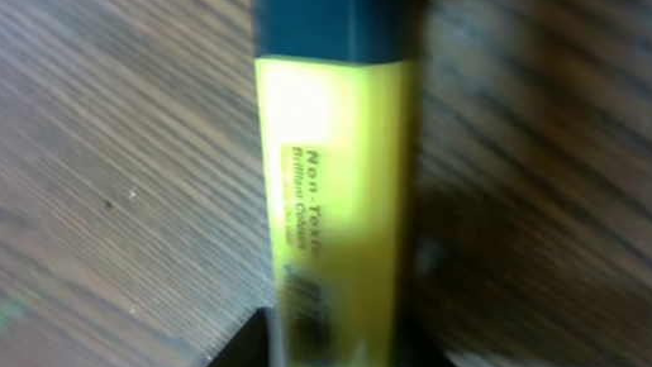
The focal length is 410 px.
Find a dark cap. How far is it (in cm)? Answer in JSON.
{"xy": [331, 6], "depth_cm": 6.3}
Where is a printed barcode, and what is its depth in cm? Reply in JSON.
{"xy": [307, 303], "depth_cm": 8.0}
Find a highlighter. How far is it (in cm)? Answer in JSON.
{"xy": [336, 209], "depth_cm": 7.2}
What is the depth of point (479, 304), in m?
0.085
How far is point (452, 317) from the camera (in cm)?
8.9
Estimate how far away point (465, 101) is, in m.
0.070
